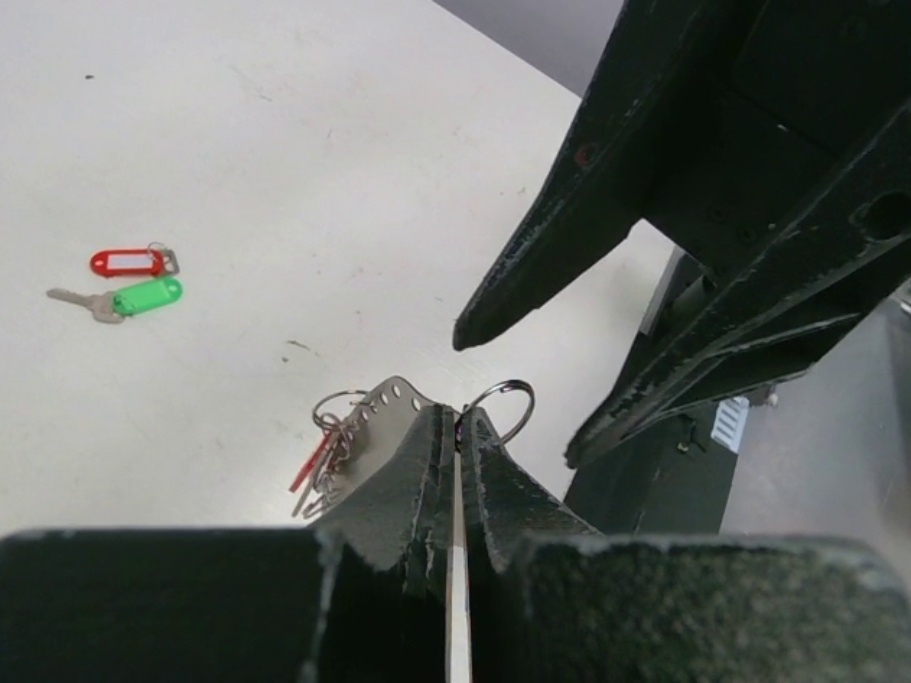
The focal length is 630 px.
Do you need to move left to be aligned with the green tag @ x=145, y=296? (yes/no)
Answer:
Yes
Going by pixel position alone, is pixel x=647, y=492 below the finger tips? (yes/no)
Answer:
Yes.
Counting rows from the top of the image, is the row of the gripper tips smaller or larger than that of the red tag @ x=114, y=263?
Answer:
Larger.
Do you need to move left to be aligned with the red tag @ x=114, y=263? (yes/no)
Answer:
Yes
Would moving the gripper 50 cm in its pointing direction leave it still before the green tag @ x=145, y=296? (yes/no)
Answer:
No
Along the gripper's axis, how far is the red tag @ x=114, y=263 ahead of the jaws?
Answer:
About 25.1 cm.
